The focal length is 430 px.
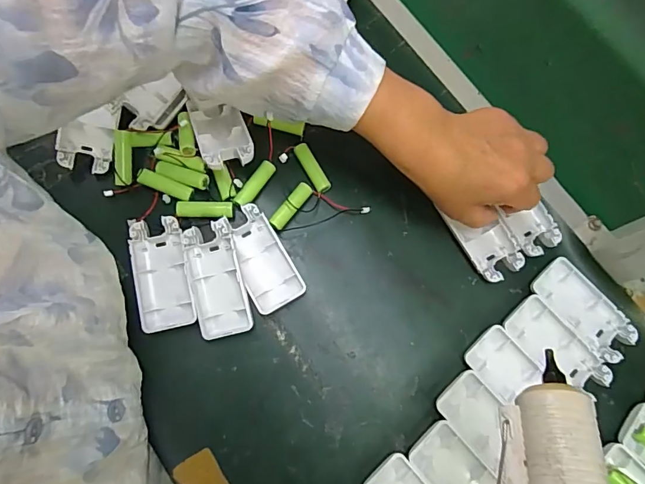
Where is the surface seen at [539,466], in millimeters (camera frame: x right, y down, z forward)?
(109, 113, 214)

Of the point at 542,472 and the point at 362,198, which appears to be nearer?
the point at 542,472

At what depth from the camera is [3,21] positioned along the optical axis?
19.5cm

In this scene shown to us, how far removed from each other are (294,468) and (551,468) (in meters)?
0.211

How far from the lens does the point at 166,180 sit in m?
0.396

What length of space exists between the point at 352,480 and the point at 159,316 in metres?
0.210

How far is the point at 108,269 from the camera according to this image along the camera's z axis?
319 mm

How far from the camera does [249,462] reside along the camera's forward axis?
0.353 metres

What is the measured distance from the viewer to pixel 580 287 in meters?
0.386

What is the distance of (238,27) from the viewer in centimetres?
27.8

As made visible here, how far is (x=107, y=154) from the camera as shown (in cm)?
40.7

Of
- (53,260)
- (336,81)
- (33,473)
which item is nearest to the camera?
(33,473)

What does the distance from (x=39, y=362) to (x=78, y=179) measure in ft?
0.680

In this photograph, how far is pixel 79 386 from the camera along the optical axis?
0.271 meters

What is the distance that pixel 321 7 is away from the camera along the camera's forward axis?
0.952 feet

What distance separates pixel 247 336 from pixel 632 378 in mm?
338

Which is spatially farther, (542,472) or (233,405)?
(233,405)

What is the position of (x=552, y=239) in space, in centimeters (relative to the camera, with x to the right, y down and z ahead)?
(21.2, -0.2, 39.1)

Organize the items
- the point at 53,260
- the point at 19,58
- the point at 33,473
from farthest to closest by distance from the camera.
the point at 53,260 → the point at 33,473 → the point at 19,58

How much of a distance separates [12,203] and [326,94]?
0.649ft

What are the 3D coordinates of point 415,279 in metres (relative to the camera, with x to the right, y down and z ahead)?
(0.085, 0.034, 0.393)

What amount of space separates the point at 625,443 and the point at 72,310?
16.70 inches

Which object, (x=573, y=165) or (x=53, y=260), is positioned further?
(x=573, y=165)
